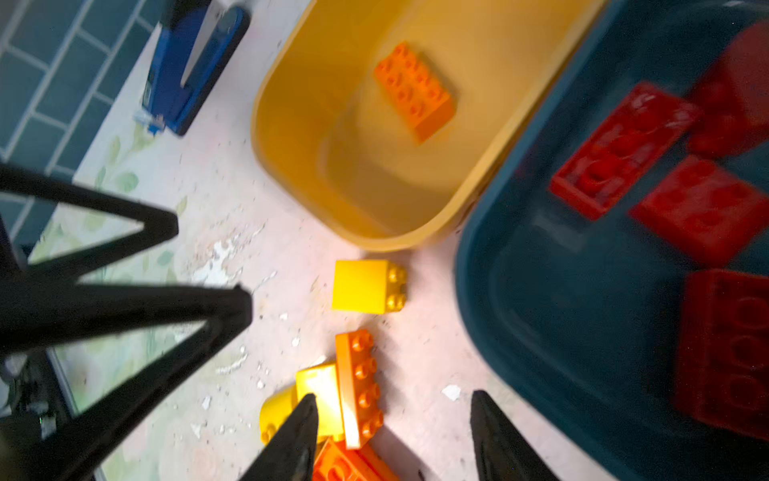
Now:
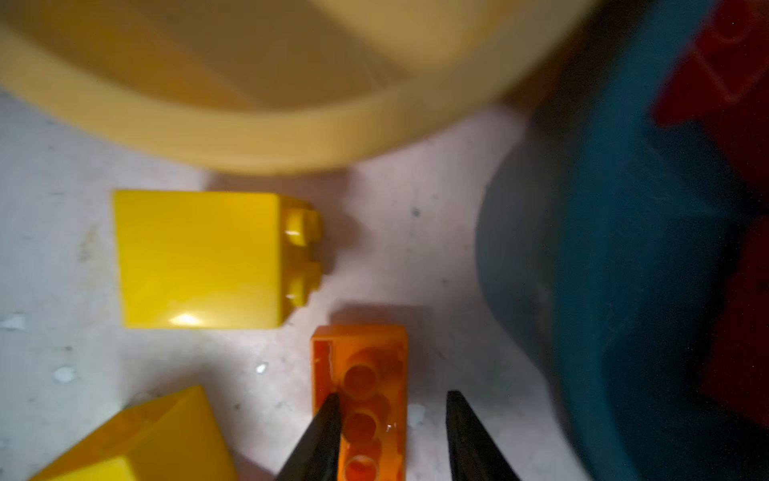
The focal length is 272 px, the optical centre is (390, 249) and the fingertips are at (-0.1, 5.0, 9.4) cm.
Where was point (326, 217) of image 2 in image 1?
[408, 273]
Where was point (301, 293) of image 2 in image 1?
[393, 302]
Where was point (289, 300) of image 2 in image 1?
[389, 304]
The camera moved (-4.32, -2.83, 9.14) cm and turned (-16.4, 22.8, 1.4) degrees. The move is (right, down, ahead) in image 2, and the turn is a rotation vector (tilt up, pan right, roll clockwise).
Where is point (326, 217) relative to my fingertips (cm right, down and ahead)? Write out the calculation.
Same point in image 1: (408, 273)
Lens distortion: small
Corrected for the turn = (408, 273) rotated by (16.4, -22.8, -1.4) degrees = (294, 193)
Parallax in x = 294 − 326 = -32 px
Pixels from centre = 294 − 390 = -96 px
Depth = (focal length × move right − pixels from centre × move ahead) / parallax = (272 × (-4.32) − (-96) × 9.14) / (-32) = (-1175.04 − (-877.44)) / (-32) = -297.6 / (-32) = 9.3 cm
Right of the camera = (x − centre x) × depth / focal length = (326 − 390) × 9.3 / 272 = -2.2 cm
Down from the camera = (y − centre y) × depth / focal length = (217 − 249) × 9.3 / 272 = -1.1 cm
Offset = (right, down, depth) − fingertips = (-2.2, -1.1, 9.3) − (-0.1, 5.0, 9.4) = (-2.1, -6.1, -0.1) cm
Between the fingers? no
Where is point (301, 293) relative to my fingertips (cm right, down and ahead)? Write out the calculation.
Same point in image 1: (393, 302)
Lens distortion: small
Corrected for the turn = (393, 302) rotated by (16.4, -22.8, -1.4) degrees = (280, 225)
Parallax in y = 225 − 293 = -68 px
Pixels from centre = 225 − 249 = -24 px
Depth = (focal length × move down − pixels from centre × move ahead) / parallax = (272 × (-2.83) − (-24) × 9.14) / (-68) = (-769.76 − (-219.36)) / (-68) = -550.4 / (-68) = 8.1 cm
Right of the camera = (x − centre x) × depth / focal length = (301 − 390) × 8.1 / 272 = -2.7 cm
Down from the camera = (y − centre y) × depth / focal length = (293 − 249) × 8.1 / 272 = 1.3 cm
Offset = (right, down, depth) − fingertips = (-2.7, 1.3, 8.1) − (-0.1, 5.0, 9.4) = (-2.6, -3.7, -1.3) cm
Between the fingers? no
